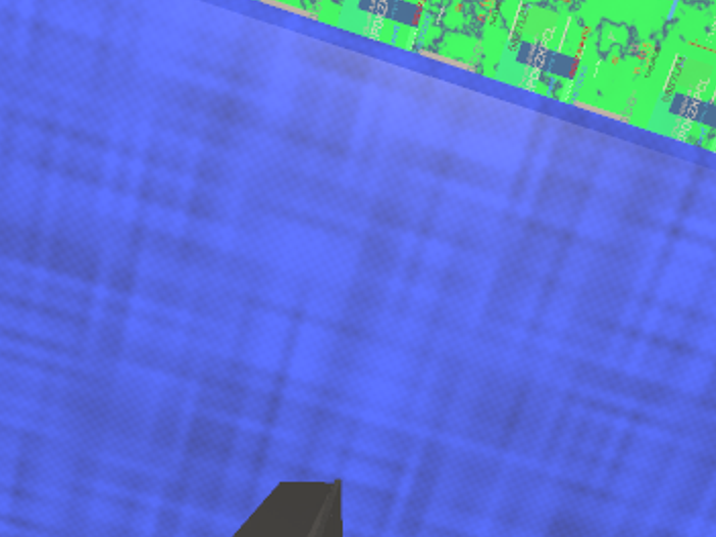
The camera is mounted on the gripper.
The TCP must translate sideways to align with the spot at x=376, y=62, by 2 centimeters to the left.
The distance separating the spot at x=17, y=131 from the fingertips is 8 centimeters.
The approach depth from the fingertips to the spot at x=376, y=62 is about 1 centimeter.
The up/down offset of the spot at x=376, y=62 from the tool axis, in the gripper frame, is 5 centimeters up.
